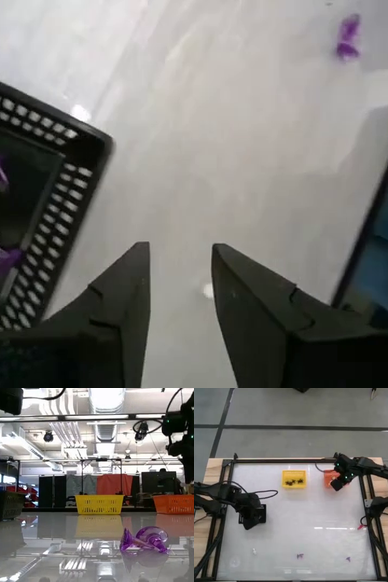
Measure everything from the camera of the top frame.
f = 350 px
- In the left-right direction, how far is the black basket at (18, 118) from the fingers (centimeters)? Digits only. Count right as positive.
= -8.4
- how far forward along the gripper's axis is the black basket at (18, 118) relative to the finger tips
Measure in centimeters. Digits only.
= 10.0
